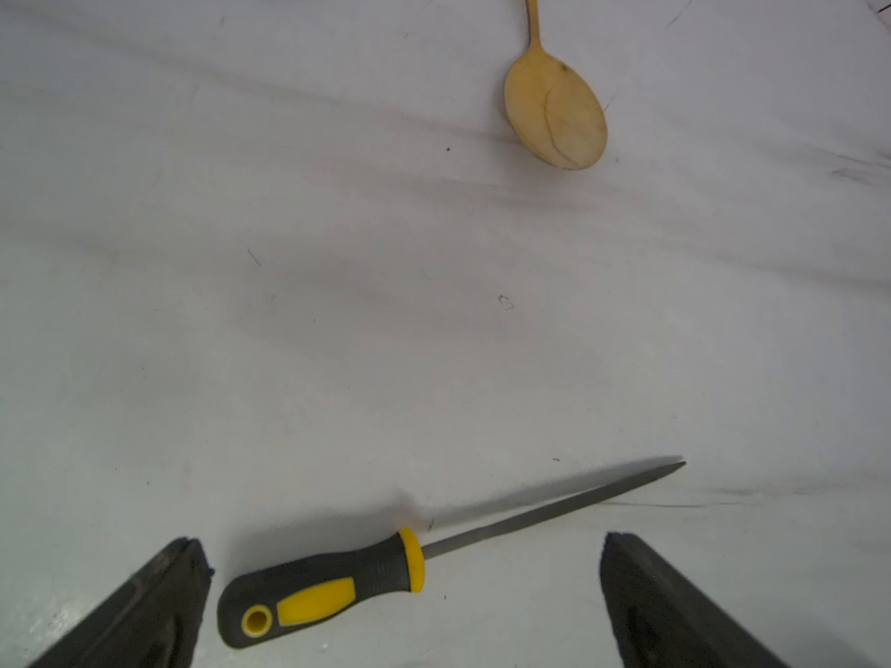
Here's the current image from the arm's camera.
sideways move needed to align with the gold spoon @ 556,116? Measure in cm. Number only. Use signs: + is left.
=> -6.0
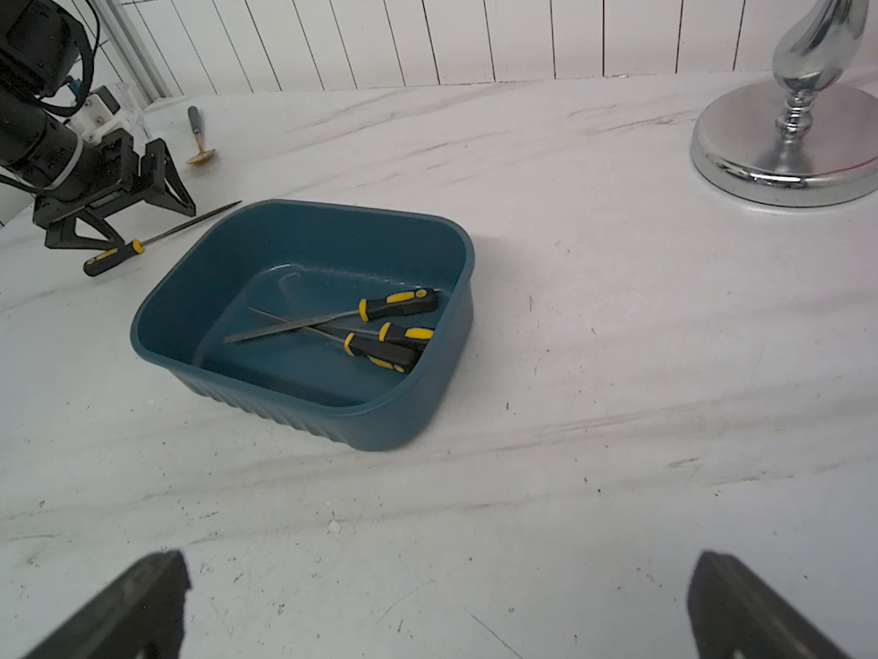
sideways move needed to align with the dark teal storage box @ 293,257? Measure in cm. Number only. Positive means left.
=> +13.7
